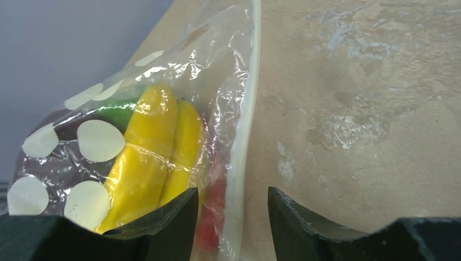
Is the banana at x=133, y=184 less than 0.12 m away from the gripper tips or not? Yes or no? Yes
